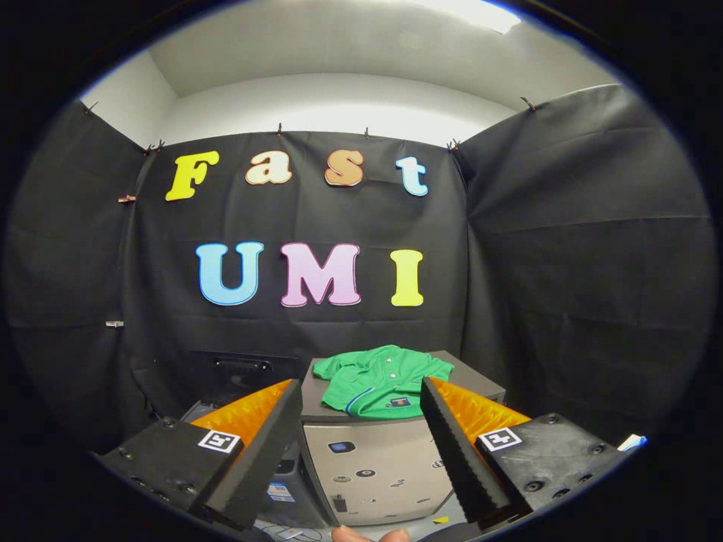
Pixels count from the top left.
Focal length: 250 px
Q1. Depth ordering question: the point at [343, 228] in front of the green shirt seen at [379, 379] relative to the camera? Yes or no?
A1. No

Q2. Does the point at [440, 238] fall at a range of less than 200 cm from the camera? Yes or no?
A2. Yes

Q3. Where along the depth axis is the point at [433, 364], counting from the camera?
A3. Looks like 48 cm.

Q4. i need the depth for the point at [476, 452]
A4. 6 cm from the camera.

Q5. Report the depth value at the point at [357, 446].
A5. It's 32 cm away.

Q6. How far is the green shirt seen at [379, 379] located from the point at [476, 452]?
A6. I get 42 cm.

